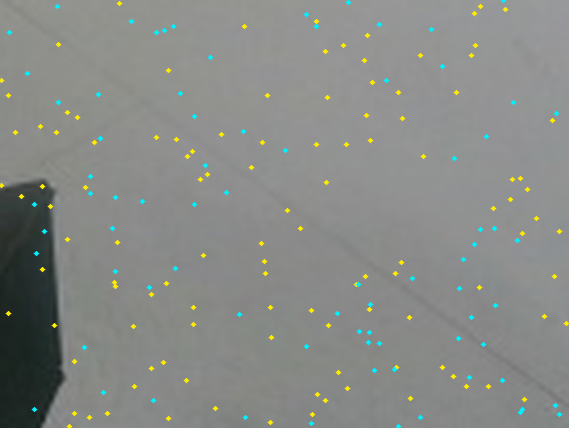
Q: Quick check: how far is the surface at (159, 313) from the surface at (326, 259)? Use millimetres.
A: About 33 mm
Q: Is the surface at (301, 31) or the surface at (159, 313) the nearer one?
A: The surface at (159, 313)
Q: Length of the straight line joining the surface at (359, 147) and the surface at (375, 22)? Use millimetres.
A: About 46 mm
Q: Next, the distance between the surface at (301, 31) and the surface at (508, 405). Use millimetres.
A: About 103 mm
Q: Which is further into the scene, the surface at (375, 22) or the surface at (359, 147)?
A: The surface at (375, 22)
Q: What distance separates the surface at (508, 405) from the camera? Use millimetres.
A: About 155 mm
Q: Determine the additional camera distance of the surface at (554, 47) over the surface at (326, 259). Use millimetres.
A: About 58 mm
